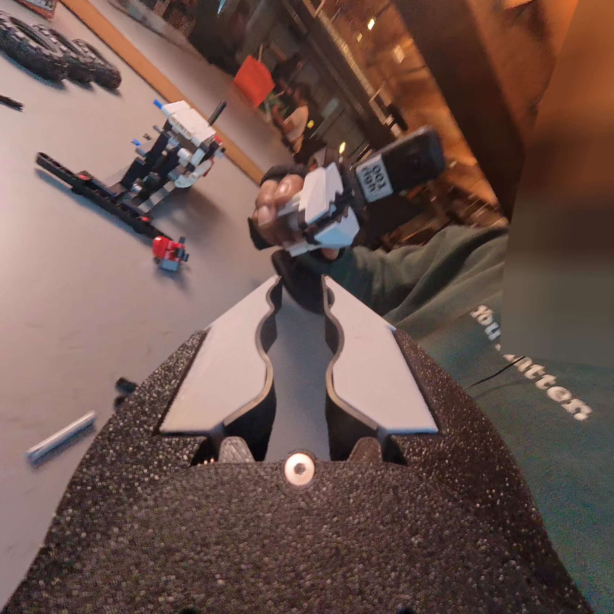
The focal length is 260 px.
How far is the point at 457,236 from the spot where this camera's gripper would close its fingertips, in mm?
332

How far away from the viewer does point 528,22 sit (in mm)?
2736

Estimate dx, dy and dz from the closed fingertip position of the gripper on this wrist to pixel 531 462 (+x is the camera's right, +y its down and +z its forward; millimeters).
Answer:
(169, 131, 41)

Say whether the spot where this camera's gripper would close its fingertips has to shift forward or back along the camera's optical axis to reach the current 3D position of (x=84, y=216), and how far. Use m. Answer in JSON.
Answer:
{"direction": "forward", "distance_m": 0.047}

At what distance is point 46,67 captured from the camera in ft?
0.856

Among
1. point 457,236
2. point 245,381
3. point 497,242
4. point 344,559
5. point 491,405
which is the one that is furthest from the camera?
point 457,236

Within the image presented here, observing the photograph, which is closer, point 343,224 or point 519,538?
point 519,538

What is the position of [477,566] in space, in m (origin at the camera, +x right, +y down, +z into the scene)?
(0.027, 0.041, 0.041)

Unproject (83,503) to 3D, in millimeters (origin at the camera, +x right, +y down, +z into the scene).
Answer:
(-44, 38, 50)

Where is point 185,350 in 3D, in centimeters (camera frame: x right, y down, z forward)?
(-4.0, 1.5, 8.6)

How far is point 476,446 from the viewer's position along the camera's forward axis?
0.198 feet

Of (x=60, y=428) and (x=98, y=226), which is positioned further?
(x=98, y=226)

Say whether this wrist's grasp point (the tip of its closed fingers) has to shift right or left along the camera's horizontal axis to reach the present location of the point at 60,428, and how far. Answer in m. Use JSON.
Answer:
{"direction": "left", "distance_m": 0.112}

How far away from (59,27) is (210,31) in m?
3.280

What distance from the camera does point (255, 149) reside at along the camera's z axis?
73.2cm

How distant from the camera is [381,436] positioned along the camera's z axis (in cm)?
6.4

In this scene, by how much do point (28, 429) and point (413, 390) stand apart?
0.512ft

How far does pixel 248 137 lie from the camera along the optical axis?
762mm

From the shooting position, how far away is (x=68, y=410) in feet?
0.403

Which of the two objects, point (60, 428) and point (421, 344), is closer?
point (60, 428)

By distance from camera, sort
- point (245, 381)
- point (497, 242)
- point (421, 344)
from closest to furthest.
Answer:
point (245, 381) → point (421, 344) → point (497, 242)

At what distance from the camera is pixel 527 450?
7.81 inches

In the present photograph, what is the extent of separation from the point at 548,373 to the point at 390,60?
6599 mm

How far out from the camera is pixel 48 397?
12.0 cm

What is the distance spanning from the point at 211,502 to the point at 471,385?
0.267 meters

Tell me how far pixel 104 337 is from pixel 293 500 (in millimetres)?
161

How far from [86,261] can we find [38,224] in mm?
33
